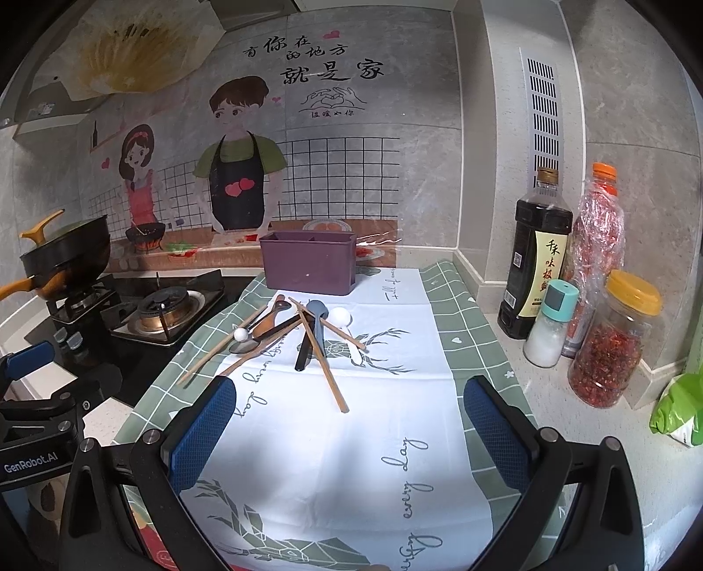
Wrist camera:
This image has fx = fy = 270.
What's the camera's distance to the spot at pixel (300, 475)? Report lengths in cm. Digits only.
20.1
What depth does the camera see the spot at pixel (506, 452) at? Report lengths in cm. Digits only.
6.5
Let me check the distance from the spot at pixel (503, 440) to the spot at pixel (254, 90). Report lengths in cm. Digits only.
73.4
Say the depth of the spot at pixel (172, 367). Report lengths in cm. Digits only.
30.0
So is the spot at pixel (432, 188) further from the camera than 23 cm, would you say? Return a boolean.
True
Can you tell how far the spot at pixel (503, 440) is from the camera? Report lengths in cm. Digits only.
6.8
